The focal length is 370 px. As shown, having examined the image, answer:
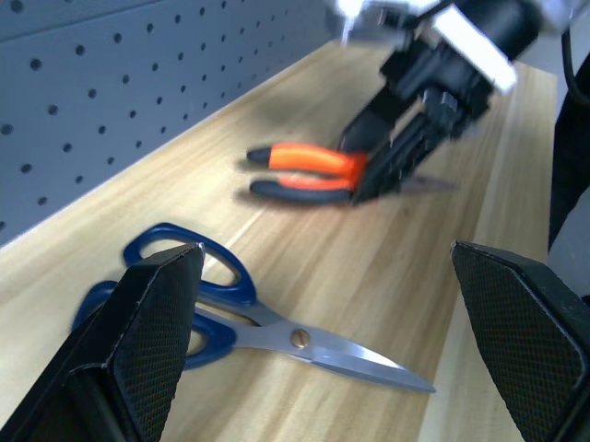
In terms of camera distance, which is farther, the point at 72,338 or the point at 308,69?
the point at 308,69

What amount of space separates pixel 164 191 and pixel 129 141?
0.043m

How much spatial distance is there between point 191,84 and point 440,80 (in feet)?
0.596

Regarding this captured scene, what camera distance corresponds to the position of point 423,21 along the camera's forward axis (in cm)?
20.6

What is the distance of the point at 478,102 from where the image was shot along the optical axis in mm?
221

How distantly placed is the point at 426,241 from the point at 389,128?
0.087m

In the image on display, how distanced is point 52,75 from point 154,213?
94 mm

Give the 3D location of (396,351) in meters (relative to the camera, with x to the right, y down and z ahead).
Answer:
(0.057, 0.072, 0.202)

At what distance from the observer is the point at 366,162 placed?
259 millimetres

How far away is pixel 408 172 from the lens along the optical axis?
0.820ft

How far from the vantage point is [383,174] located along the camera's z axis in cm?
24.4

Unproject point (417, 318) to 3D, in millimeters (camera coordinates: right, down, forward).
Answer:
(73, 57, 217)

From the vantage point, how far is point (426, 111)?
22.3cm

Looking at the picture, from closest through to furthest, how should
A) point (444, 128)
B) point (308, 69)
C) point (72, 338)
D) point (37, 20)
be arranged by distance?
point (72, 338), point (37, 20), point (444, 128), point (308, 69)

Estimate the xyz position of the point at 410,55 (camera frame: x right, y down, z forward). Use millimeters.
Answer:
(70, -102, 218)

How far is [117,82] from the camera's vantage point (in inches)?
8.81

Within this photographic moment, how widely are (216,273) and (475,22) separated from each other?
209mm

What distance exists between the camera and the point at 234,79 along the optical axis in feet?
1.073

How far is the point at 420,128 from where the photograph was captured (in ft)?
0.750

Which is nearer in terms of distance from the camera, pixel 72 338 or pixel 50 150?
pixel 72 338

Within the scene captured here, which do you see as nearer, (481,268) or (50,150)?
(481,268)

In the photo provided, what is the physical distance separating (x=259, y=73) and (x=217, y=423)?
30.8 centimetres

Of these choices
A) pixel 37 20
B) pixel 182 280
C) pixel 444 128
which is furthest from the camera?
pixel 444 128
